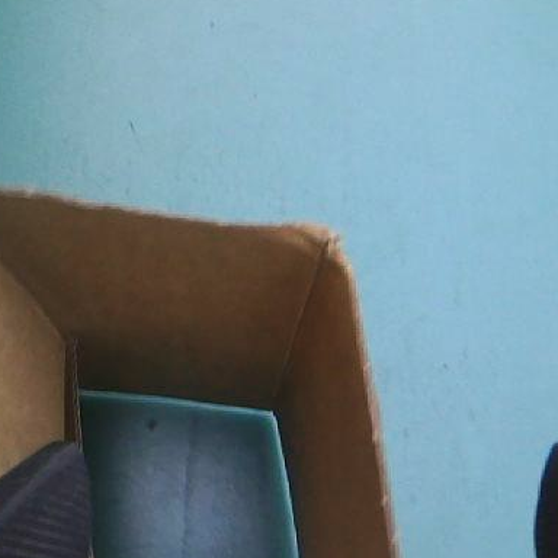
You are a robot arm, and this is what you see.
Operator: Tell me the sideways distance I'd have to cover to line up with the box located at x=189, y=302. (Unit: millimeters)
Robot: 43 mm to the left
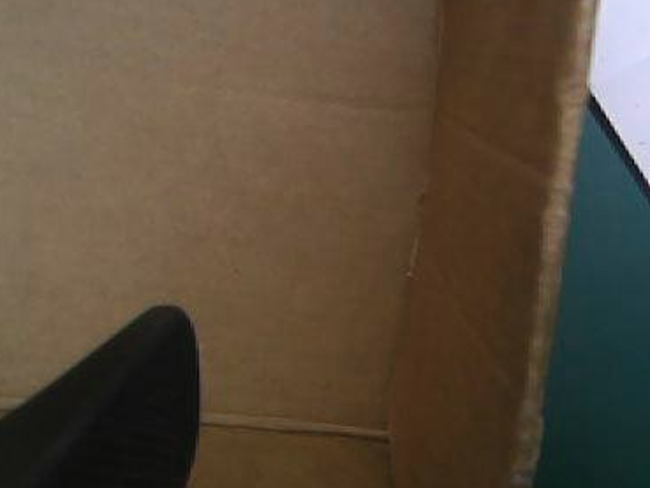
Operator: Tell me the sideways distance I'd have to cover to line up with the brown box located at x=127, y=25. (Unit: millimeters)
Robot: 69 mm to the left
